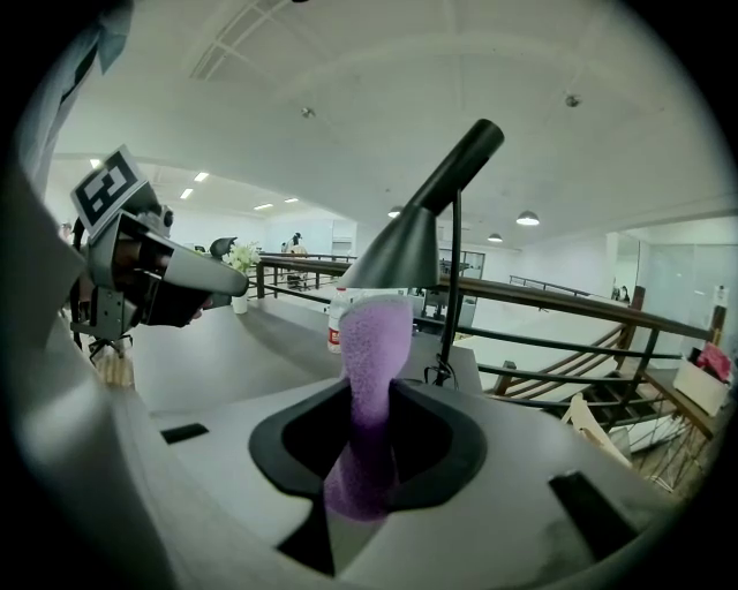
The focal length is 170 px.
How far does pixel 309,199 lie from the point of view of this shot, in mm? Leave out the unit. 3537
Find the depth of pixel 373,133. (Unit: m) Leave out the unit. 2.423
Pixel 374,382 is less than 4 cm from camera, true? no
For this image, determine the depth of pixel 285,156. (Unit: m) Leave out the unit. 2.369
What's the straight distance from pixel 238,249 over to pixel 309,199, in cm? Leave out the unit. 353.1
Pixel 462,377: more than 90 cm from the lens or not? no
